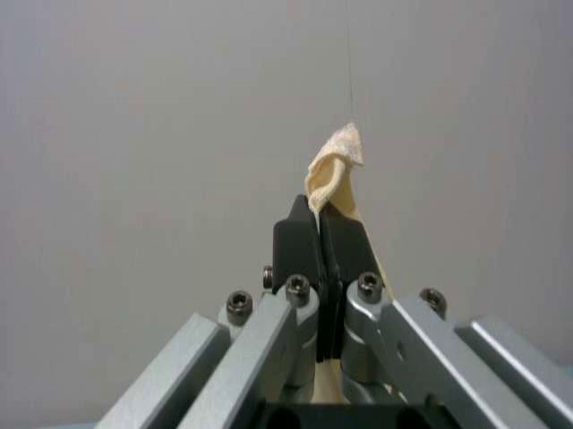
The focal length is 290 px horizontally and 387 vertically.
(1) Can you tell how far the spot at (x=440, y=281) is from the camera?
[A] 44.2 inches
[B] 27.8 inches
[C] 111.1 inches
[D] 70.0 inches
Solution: [B] 27.8 inches
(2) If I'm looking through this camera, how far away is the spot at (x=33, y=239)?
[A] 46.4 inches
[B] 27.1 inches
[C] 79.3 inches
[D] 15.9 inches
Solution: [B] 27.1 inches
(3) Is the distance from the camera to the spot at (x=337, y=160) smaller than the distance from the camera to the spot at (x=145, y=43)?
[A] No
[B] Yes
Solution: [B] Yes
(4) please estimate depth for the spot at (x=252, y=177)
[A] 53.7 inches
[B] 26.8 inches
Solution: [B] 26.8 inches
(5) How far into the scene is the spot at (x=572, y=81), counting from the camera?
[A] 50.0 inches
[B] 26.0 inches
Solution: [B] 26.0 inches
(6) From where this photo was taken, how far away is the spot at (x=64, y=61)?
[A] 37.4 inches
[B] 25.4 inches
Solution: [B] 25.4 inches
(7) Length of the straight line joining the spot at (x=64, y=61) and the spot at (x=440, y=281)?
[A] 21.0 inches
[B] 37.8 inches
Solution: [B] 37.8 inches
